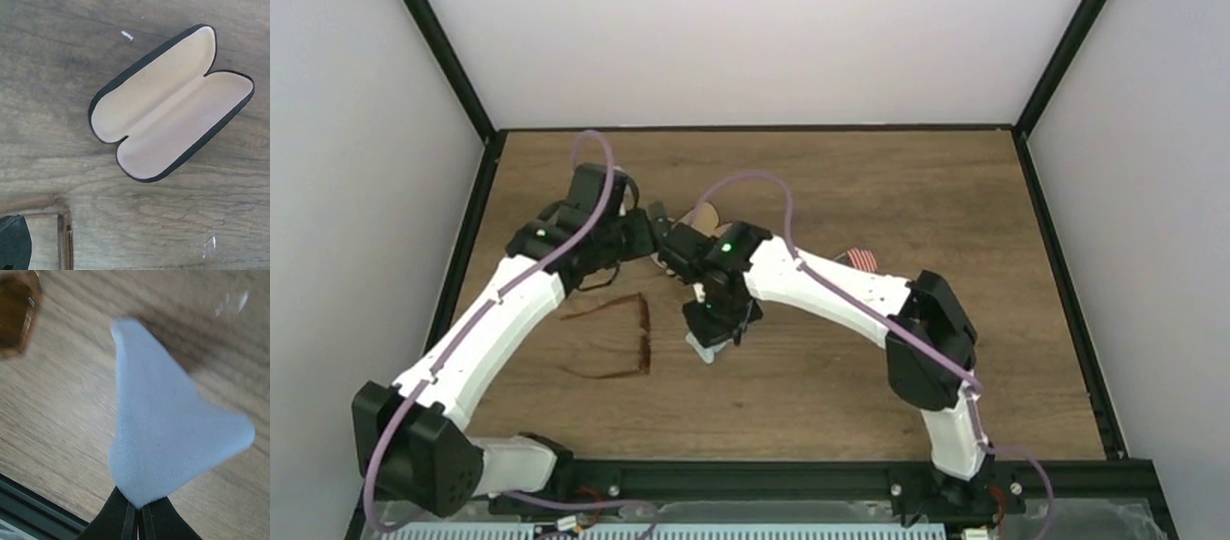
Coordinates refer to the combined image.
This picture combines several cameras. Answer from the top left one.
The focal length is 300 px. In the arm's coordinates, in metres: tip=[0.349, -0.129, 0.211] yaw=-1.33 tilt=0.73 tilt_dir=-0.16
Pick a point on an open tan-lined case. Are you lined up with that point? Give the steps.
Open tan-lined case: at (170, 102)
Where the gripper would land if lowered vertically: (97, 205)
Offset right in the picture ~ 0.070 m
Offset up in the picture ~ 0.102 m
Picture right, in the arm's axes = (cos(yaw), sin(yaw)) = (cos(-1.33), sin(-1.33)) = (0.238, -0.971)
Picture up, in the arm's axes = (-sin(yaw), cos(yaw)) = (0.971, 0.238)
Move = offset right * picture right + offset up * picture up = 0.070 * (0.238, -0.971) + 0.102 * (0.971, 0.238) = (0.116, -0.044) m
Target = tip + move = (0.349, -0.129) + (0.116, -0.044) = (0.465, -0.173) m
Length of the move = sqrt(0.116**2 + (-0.044)**2) = 0.124 m
Lined up (within 0.02 m)? 0.124 >= 0.02, so no
